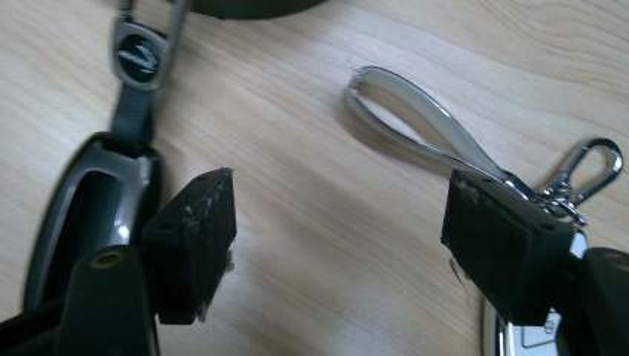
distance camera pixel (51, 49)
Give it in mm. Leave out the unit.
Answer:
132
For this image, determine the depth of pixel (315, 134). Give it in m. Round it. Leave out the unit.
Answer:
0.14
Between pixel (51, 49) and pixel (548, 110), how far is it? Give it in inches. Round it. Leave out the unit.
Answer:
9
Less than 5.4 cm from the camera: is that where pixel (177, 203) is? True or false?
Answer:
false
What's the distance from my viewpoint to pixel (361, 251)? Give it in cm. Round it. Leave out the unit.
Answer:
14
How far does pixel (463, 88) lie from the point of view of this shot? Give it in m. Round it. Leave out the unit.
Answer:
0.14
